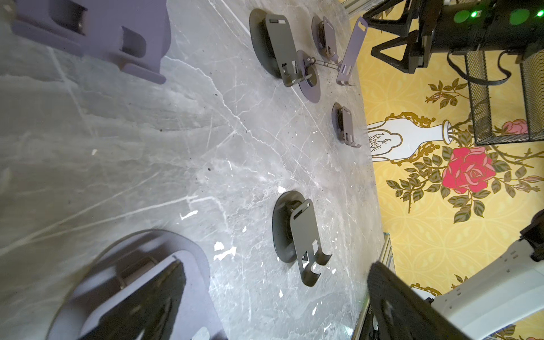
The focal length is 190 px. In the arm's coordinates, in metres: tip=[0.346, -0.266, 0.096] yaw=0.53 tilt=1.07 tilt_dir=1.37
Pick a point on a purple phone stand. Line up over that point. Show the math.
Purple phone stand: at (119, 31)
Spot straight below the gripper: (191, 253)
Offset right in the image ≈ -0.069 m
Offset up in the image ≈ 0.124 m
Image right, in the arm's axes = (cos(yaw), sin(yaw)) = (cos(0.53), sin(0.53)) = (0.863, 0.506)
Image up, in the arm's axes = (-sin(yaw), cos(yaw)) = (-0.506, 0.863)
Move = offset right · image right + offset up · image up = -0.069 · (0.863, 0.506) + 0.124 · (-0.506, 0.863) = (-0.122, 0.072) m
New position = tip + move = (0.346, -0.266) + (-0.122, 0.072) = (0.224, -0.194) m
Distance to move = √((-0.122)² + 0.072²) = 0.142 m
Lined up already (within 0.02 m)? 0.142 ≥ 0.02, so no
